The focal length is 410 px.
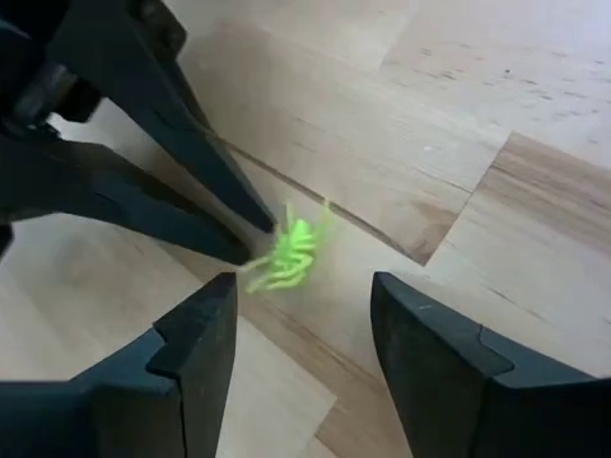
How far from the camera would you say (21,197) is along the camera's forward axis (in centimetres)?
10.9

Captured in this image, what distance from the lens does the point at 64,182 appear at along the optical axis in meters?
0.112

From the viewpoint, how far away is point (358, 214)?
0.413 feet

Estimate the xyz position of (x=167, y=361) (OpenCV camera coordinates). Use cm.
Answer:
(-2.1, 2.0, 6.1)

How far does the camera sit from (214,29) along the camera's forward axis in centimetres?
16.0

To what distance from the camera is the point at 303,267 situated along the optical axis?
0.129 meters

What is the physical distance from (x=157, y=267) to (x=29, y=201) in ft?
0.163

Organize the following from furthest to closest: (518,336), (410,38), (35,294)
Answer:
(35,294) > (410,38) > (518,336)

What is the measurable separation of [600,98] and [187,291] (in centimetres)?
13.2

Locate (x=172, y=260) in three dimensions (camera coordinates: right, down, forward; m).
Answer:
(-0.048, 0.011, 0.147)

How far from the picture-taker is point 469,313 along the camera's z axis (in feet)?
0.364

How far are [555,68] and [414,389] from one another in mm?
93

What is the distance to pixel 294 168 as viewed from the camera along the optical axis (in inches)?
5.36

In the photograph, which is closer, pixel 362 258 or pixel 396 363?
pixel 396 363

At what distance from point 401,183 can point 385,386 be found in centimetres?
5.7

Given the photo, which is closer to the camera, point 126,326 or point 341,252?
point 341,252

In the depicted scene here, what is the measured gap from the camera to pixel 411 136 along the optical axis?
125 millimetres

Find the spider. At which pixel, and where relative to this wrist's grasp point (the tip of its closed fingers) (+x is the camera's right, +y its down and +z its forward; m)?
(295,248), offset (-0.006, -0.012, 0.021)
